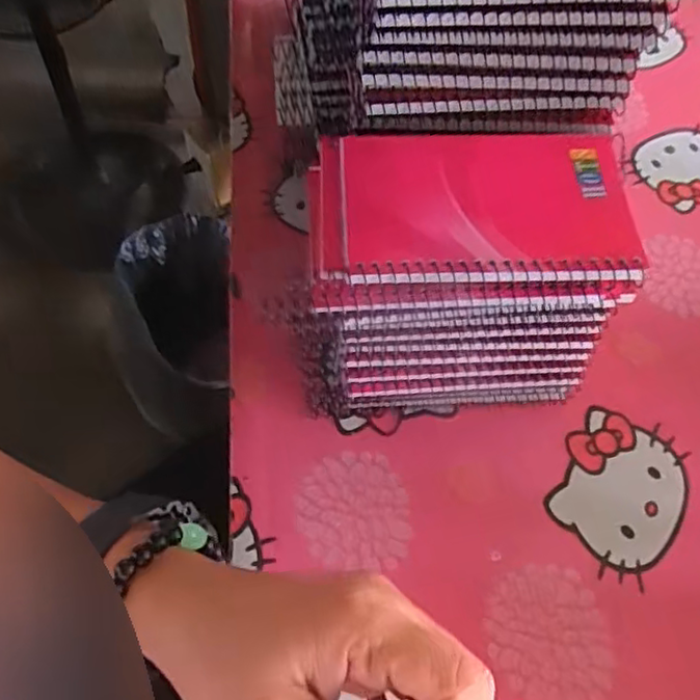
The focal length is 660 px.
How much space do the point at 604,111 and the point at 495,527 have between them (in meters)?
0.222

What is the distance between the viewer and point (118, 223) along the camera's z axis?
1413 millimetres

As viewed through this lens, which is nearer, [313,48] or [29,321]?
[313,48]

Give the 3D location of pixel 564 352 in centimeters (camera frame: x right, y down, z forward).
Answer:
(11.1, 0.1, 34.3)

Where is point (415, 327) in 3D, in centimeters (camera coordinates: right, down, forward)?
(3.2, -1.1, 31.6)

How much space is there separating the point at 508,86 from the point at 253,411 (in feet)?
0.719

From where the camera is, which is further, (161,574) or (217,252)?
(217,252)

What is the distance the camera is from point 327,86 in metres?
0.417

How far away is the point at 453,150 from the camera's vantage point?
31.5 cm

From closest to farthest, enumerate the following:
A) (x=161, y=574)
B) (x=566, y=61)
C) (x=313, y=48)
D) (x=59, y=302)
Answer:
1. (x=161, y=574)
2. (x=566, y=61)
3. (x=313, y=48)
4. (x=59, y=302)

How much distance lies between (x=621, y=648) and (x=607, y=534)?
0.185 ft

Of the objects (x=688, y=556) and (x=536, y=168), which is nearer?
(x=536, y=168)

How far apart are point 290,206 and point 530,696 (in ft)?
1.083

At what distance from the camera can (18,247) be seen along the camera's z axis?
4.892ft

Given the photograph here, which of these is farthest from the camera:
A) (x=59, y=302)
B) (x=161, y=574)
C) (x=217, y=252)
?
(x=59, y=302)

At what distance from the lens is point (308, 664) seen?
20.0cm

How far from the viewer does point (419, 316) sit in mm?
304

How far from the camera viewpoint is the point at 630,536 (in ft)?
1.166

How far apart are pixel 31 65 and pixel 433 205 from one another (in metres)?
1.370

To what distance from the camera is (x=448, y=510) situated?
35.9cm

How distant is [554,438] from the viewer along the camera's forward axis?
1.246ft

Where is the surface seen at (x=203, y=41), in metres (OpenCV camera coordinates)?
(-0.208, -0.436, 0.933)

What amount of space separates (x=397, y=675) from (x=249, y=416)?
207 mm
